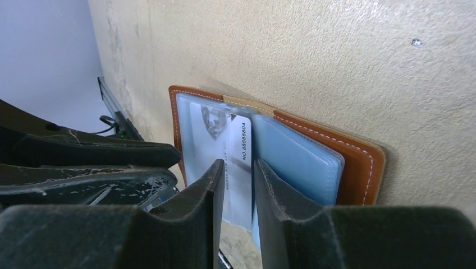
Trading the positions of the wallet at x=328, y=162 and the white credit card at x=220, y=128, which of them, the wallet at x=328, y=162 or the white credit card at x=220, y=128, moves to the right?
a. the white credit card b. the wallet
a
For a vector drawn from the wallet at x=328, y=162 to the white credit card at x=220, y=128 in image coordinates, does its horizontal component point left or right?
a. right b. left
b
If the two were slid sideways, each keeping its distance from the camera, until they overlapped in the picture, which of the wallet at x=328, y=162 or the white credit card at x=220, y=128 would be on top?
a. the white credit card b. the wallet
b
